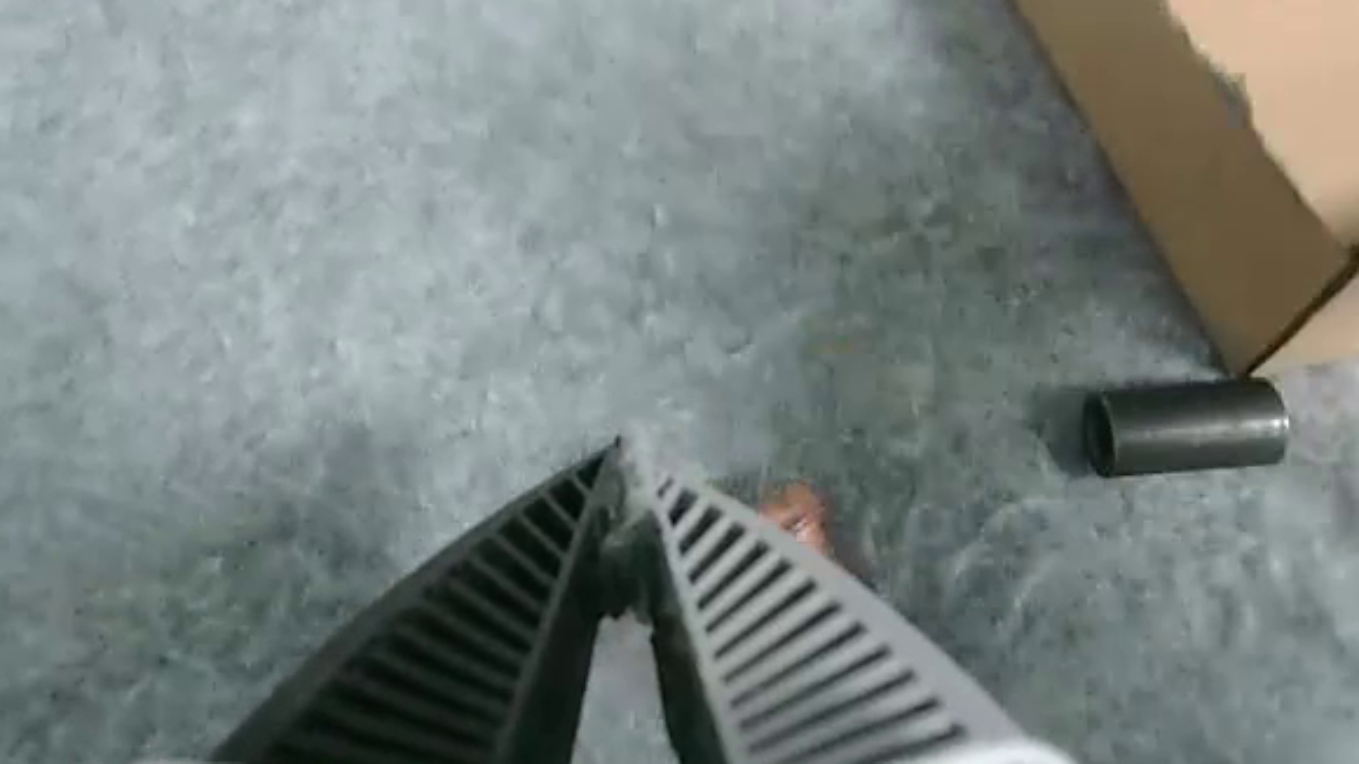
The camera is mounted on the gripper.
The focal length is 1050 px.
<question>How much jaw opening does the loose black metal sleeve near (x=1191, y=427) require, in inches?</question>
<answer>0.7 inches</answer>
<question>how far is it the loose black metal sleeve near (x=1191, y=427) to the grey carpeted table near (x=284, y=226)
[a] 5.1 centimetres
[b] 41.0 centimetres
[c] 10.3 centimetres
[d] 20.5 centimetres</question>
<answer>d</answer>
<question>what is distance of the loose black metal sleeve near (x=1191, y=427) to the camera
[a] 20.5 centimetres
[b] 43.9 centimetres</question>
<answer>a</answer>
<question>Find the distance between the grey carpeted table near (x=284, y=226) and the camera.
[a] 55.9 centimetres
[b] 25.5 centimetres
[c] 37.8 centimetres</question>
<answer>b</answer>
